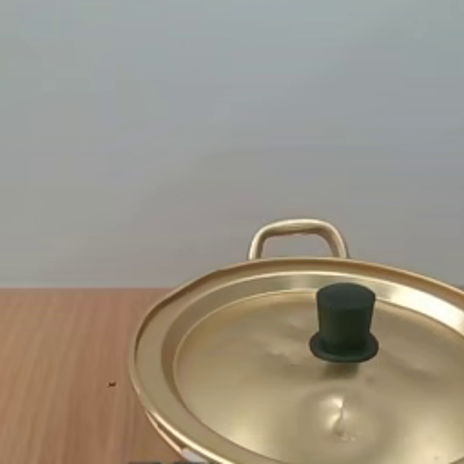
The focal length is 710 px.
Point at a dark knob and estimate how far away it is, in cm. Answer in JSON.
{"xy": [345, 339], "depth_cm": 27.6}
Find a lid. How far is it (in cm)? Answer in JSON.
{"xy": [321, 376], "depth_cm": 27.1}
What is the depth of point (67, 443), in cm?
34.8
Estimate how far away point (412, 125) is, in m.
0.445
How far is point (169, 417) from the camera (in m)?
0.248
